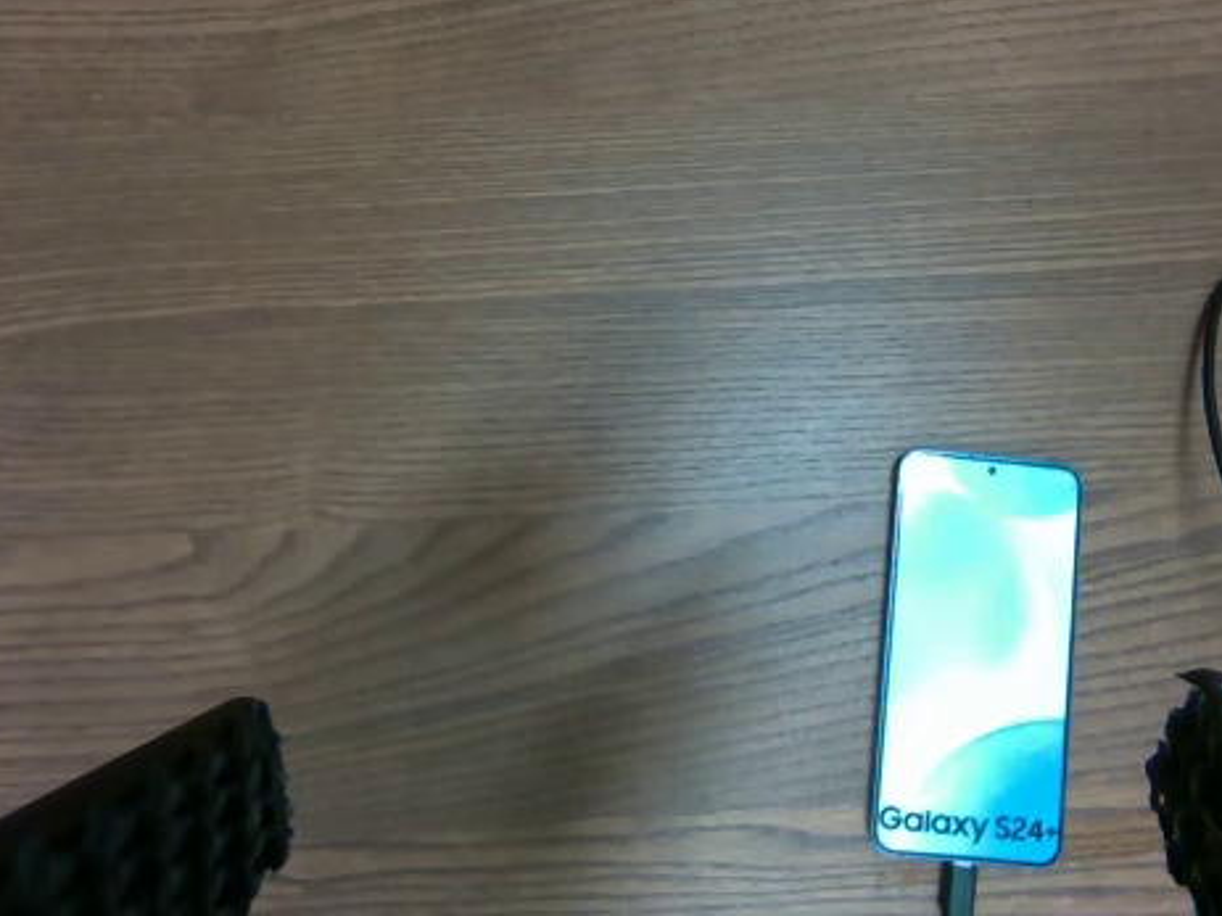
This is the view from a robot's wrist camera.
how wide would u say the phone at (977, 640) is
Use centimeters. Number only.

7.4

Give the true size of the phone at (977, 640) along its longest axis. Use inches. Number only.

6.2

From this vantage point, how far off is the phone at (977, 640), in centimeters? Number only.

34.1

